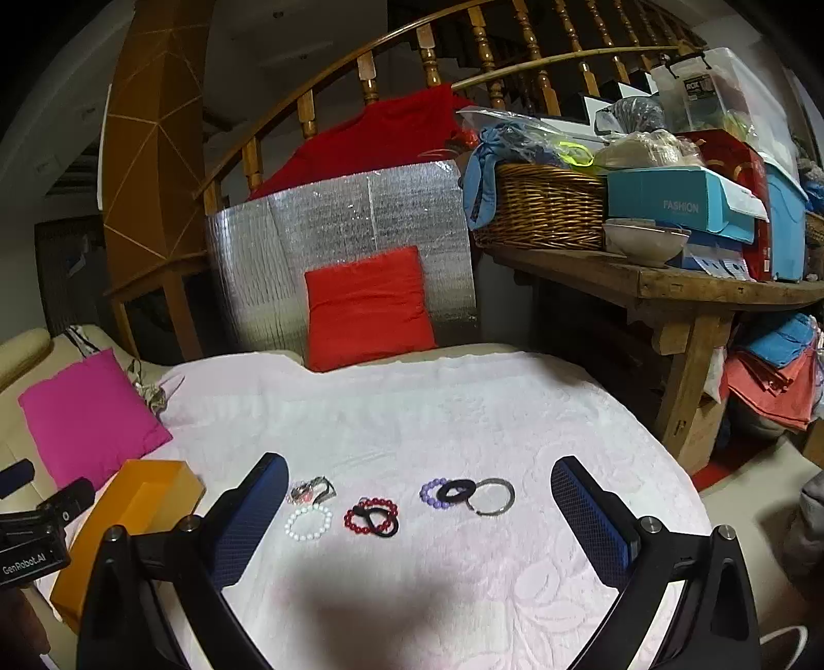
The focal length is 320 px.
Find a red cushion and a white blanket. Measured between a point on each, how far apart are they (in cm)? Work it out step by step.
Red cushion: pixel (367, 313), depth ≈ 98.7 cm
White blanket: pixel (464, 591), depth ≈ 25.3 cm
Difference in the image plane ≈ 43.7 cm
Depth difference = 98.7 - 25.3 = 73.4 cm
Distance = sqrt(difference in the image plane^2 + depth difference^2) = sqrt(43.7^2 + 73.4^2) = 85.4 cm
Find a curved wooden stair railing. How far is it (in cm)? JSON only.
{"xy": [210, 184], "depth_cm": 95.4}
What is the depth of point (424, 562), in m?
0.29
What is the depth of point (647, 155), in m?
0.39
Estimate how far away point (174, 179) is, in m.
0.80
